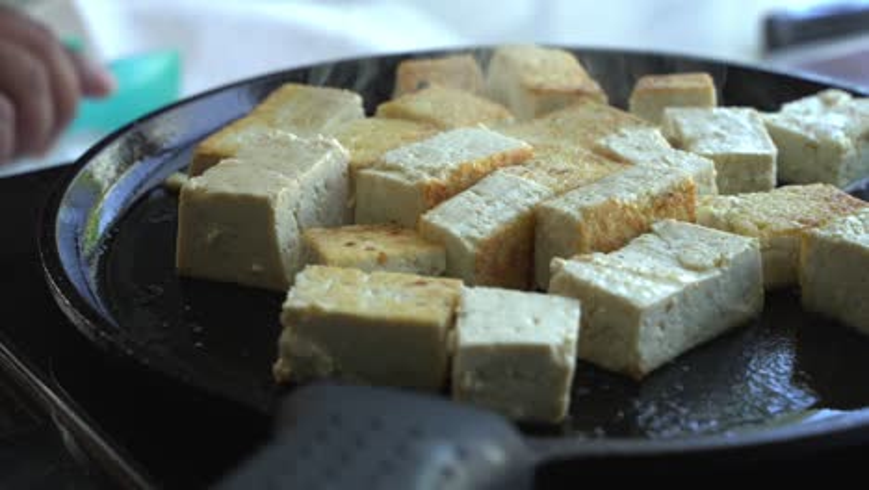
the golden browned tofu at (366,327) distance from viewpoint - 32.2 cm
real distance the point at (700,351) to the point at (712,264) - 1.9 cm
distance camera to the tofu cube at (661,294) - 33.8 cm
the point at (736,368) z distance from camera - 34.7 cm
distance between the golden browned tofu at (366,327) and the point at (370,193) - 7.2 cm
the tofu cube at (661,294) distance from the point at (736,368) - 2.5 cm
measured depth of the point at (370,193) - 38.8 cm
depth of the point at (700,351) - 35.2 cm
